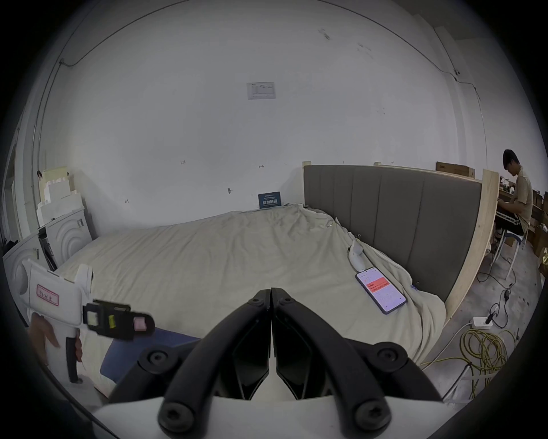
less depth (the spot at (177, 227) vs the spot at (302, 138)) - The spot at (177, 227)
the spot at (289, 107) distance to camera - 43.4 inches
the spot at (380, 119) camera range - 49.4 inches
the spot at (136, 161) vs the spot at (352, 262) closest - The spot at (352, 262)
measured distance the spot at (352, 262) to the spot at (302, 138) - 42.6 inches
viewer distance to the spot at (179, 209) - 46.4 inches
